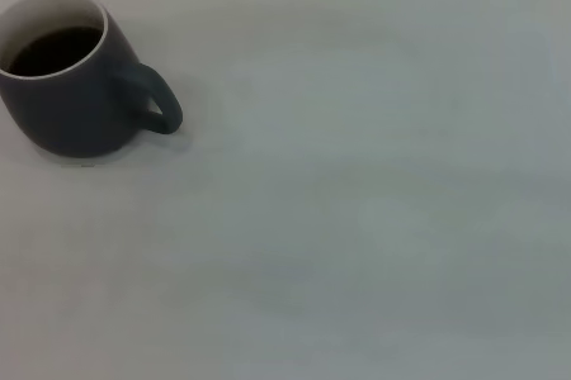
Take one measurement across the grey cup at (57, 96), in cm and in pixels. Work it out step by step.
Physical size ≈ 9.8 cm
Opposite edges: (20, 127), (127, 40)
Size in pixels = √((127 − 20)² + (127 − 40)²) = 138 px
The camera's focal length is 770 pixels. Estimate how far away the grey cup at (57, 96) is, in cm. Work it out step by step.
Depth = focal length × physical size ÷ size in pixels = 770 × 9.8 ÷ 138 = 54.7 cm
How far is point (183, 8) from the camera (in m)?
0.65
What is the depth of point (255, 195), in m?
0.56
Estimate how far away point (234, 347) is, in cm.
50.2
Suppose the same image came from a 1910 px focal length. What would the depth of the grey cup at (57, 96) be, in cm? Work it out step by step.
Depth = focal length × physical size ÷ size in pixels = 1910 × 9.8 ÷ 138 = 135.6 cm
